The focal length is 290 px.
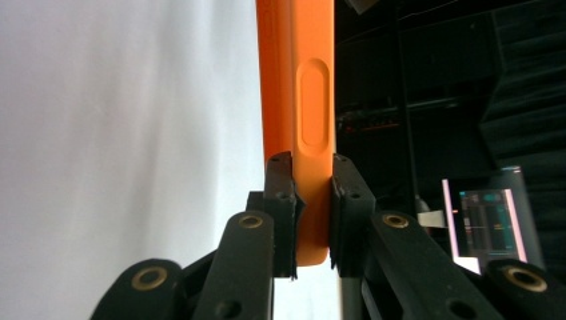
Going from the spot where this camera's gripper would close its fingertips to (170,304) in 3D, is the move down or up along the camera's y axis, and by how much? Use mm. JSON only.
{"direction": "down", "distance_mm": 17}

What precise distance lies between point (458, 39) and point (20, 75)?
1.710 meters

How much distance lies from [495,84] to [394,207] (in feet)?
2.761

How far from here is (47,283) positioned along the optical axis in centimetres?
11.0

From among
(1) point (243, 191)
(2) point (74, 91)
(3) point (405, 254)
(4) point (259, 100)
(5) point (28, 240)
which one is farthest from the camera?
(4) point (259, 100)

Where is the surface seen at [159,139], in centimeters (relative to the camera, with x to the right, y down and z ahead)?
(-7.0, -1.2, 16.5)

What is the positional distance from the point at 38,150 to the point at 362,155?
6.652ft

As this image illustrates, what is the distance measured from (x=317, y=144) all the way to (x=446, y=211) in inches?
66.46

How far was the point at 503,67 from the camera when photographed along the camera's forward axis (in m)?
1.375

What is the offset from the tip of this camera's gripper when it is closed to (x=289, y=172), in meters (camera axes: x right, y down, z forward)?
(-0.007, -0.004, -0.021)

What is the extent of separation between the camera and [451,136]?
1.859 meters

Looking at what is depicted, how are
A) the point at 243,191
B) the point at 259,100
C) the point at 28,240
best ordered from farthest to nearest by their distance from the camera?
1. the point at 259,100
2. the point at 243,191
3. the point at 28,240

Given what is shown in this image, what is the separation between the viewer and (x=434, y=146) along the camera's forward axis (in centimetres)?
187.5

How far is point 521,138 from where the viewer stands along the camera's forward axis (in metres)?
1.892

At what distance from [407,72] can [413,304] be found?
5.385 feet

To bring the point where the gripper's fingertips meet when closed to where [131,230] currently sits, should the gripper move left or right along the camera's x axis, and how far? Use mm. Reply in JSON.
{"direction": "left", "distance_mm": 84}

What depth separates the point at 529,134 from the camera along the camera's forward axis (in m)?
1.876

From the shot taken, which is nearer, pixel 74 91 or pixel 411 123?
pixel 74 91

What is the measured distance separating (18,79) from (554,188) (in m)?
2.644

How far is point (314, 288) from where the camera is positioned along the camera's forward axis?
34.8 cm

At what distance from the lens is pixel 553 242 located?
1.960 meters

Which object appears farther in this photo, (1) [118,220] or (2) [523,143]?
(2) [523,143]

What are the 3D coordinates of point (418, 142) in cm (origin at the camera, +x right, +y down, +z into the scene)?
(91.4, -12.4, 192.8)

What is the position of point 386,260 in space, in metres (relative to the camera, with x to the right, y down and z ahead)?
(0.023, 0.022, 0.063)

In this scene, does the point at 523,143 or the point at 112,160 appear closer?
the point at 112,160

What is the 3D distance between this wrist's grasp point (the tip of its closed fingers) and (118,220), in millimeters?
93

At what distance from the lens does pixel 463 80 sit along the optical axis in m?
1.422
